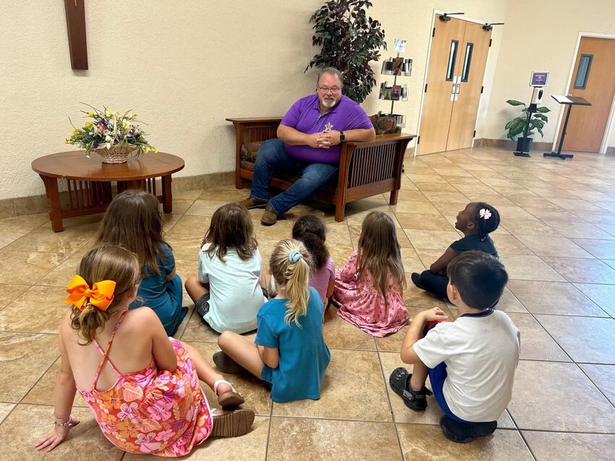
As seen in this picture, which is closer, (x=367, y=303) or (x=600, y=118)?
(x=367, y=303)

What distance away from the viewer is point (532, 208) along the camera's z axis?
4.51m

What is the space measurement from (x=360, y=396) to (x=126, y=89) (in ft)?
10.4

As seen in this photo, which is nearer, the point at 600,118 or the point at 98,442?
the point at 98,442

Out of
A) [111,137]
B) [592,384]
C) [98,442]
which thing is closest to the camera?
[98,442]

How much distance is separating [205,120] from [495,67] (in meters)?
6.11

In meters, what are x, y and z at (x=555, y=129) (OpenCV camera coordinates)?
(4.66, -1.89, 8.39)

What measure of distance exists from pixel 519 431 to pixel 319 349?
0.77 m

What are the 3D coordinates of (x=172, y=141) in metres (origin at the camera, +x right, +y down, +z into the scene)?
(-1.24, -0.81, 4.08)

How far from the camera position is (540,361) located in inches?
79.1

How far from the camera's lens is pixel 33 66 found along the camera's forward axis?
3196mm

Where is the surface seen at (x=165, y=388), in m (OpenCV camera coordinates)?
(-0.41, 0.45, 1.28)

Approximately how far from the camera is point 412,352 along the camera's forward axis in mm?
1487

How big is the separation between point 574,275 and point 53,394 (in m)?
3.02

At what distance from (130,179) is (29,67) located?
120 centimetres

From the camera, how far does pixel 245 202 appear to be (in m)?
3.89

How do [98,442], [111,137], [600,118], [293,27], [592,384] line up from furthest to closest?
[600,118]
[293,27]
[111,137]
[592,384]
[98,442]

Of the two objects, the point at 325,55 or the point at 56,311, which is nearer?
the point at 56,311

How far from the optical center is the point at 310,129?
3676mm

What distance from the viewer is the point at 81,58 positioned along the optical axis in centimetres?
334

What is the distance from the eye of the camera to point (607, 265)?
10.4 feet

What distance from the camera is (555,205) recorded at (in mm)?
4694

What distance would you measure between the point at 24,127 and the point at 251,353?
2.75 metres
